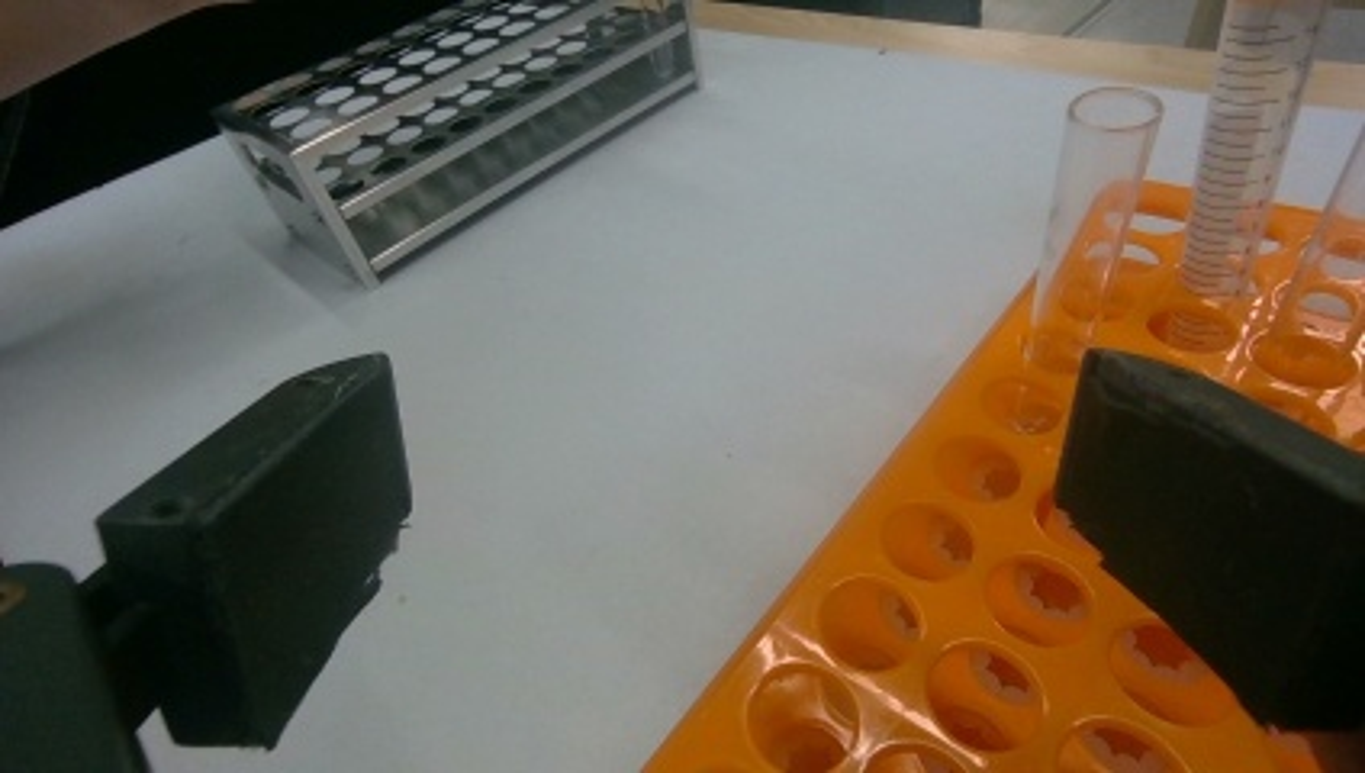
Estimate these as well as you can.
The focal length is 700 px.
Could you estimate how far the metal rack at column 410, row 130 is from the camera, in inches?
Looks like 13 inches.
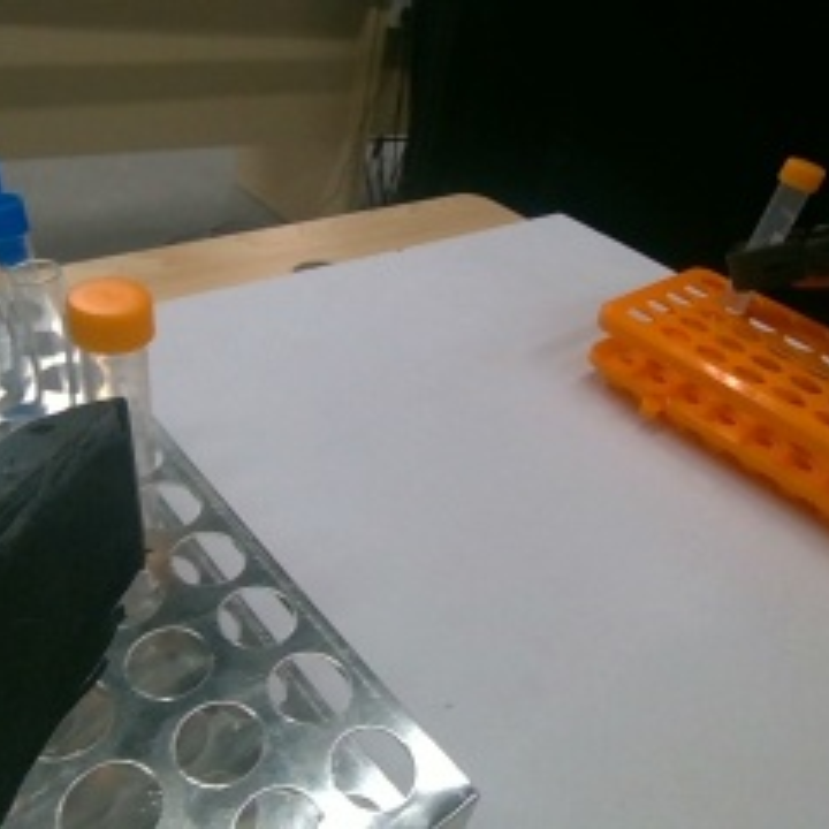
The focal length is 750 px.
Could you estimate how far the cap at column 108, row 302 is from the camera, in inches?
Looks like 7 inches.
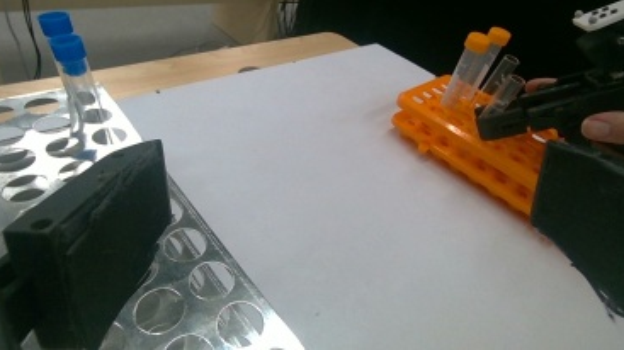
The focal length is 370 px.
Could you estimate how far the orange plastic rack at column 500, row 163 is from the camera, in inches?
Looks like 13 inches.
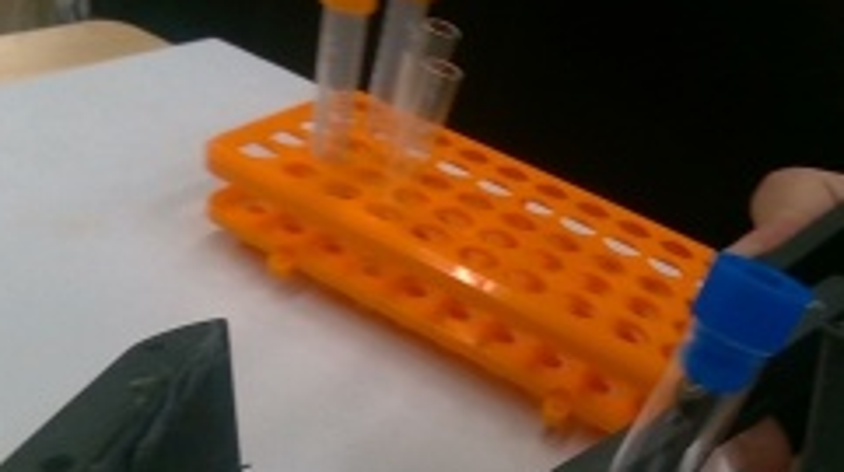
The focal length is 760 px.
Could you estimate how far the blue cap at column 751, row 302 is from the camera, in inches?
Looks like 5 inches.
